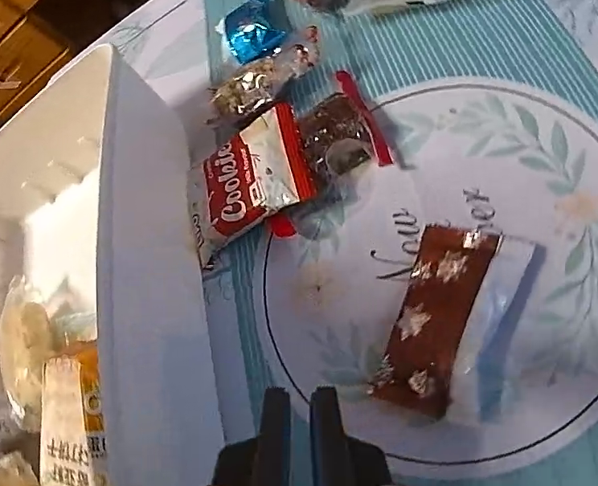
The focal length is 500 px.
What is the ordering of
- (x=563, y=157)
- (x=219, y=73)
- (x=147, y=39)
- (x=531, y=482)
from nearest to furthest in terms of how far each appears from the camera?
(x=531, y=482) < (x=563, y=157) < (x=219, y=73) < (x=147, y=39)

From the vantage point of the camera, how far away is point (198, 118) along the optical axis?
341 mm

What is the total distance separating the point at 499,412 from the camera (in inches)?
7.39

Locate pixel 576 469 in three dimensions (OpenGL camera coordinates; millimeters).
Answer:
(115, -91, -163)

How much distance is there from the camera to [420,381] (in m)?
0.195

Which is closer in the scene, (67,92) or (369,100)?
(369,100)

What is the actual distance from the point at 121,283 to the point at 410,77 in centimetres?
19.3

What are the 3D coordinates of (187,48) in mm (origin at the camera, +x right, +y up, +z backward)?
(-92, 164, -383)

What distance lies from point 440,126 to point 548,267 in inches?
3.74

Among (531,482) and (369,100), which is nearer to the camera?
(531,482)

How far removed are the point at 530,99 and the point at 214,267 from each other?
20.0 cm

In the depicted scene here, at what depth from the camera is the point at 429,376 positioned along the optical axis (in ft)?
0.633

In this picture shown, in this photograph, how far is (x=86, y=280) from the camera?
335mm

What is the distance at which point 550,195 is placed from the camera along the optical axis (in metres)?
0.210

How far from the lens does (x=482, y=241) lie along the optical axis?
0.206 meters

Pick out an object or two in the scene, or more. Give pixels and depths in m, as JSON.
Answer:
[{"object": "bin", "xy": [143, 171], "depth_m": 0.257}, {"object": "brown snack bar", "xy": [444, 312], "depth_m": 0.199}, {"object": "red cookie packet", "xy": [251, 183], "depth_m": 0.261}, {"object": "dark red-edged packet", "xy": [344, 135], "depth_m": 0.250}, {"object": "blue candy", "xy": [255, 30], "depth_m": 0.309}]

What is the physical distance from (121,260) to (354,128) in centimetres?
13.2

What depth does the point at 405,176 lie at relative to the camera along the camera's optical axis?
0.816 feet
